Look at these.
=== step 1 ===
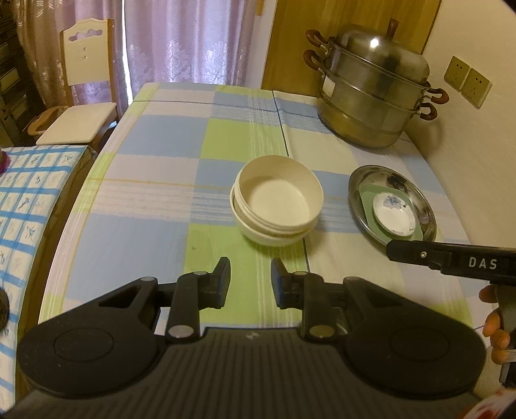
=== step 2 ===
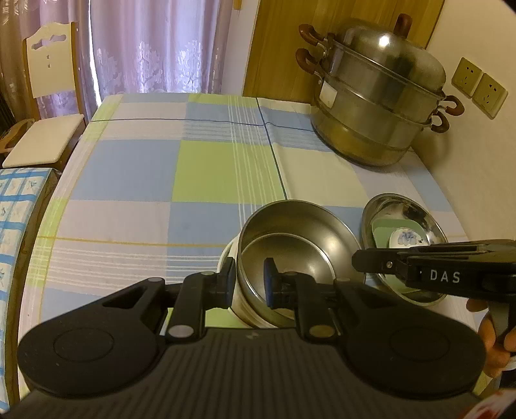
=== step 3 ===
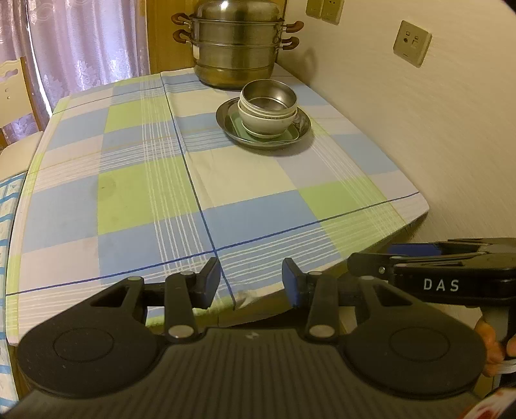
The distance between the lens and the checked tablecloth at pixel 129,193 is 39.1 centimeters.
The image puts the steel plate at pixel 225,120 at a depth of 52.1 centimeters.
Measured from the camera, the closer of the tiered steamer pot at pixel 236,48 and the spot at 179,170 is the spot at 179,170.
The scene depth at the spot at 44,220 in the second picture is 27.1 centimeters.
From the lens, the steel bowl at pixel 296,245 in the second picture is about 22.5 centimeters away.
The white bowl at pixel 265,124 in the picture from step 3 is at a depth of 46.1 centimeters.
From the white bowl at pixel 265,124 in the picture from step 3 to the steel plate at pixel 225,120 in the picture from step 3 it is 10.7 centimeters.
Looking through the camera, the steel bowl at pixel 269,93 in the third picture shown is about 49.8 centimeters away.
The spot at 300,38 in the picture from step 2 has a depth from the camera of 46.7 centimeters.
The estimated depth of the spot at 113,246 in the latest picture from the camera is 32.4 centimeters.
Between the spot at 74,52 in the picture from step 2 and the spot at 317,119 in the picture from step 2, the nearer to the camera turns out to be the spot at 317,119 in the picture from step 2.
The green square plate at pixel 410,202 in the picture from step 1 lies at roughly 44.5 centimeters from the camera.
